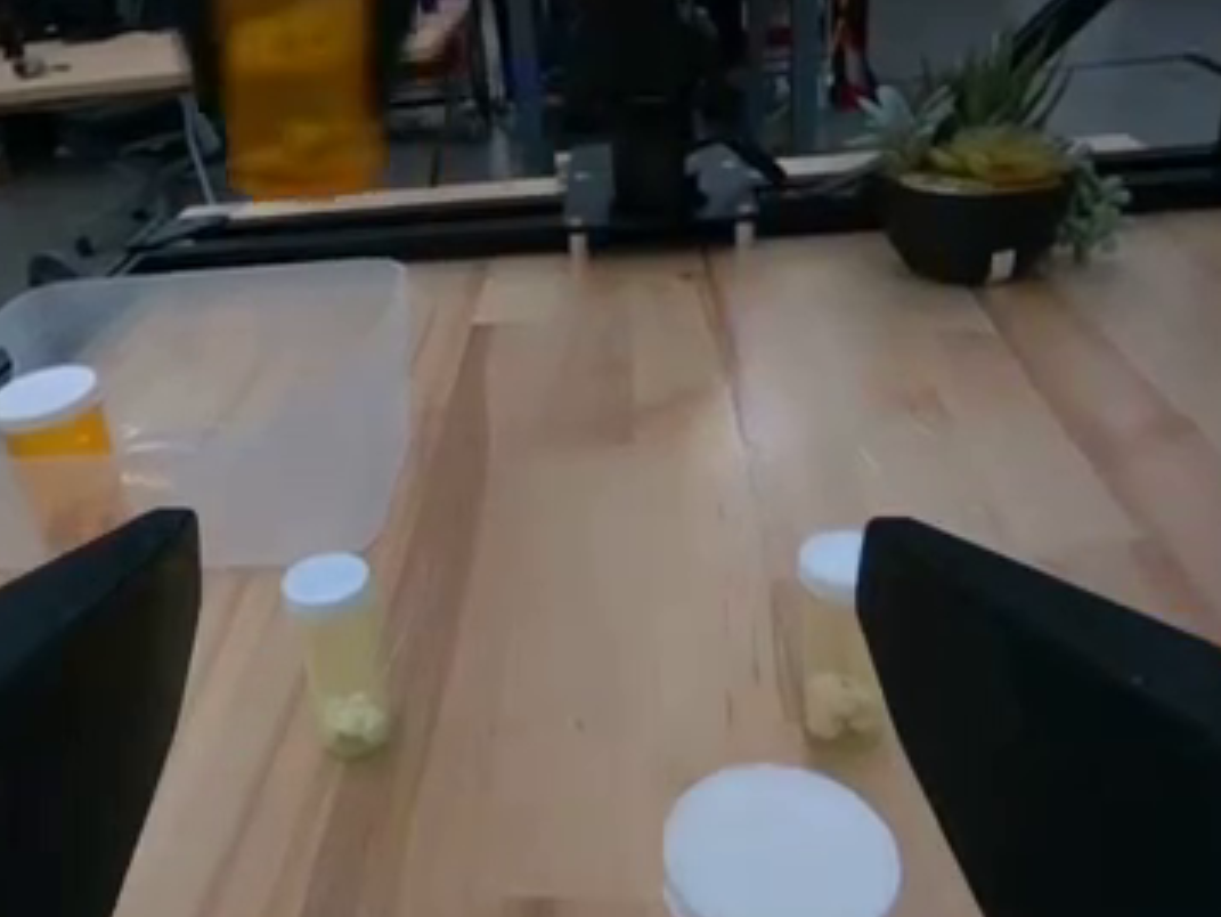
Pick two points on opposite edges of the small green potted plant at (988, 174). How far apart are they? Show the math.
True size ≈ 12.2 cm
Endpoints: (944, 73), (1032, 273)
Size in pixels = √((1032 - 944)² + (273 - 73)²) = 219 px
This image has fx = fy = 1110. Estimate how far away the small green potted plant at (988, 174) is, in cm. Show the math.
Distance from the camera = focal length · true size / size in pixels = 1110 · 12.2 / 219 = 61.8 cm
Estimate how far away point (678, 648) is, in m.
0.374
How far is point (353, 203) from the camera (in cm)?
85.5
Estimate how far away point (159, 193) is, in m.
3.983
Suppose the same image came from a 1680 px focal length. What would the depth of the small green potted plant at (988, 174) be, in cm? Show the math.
Distance from the camera = focal length · true size / size in pixels = 1680 · 12.2 / 219 = 93.6 cm
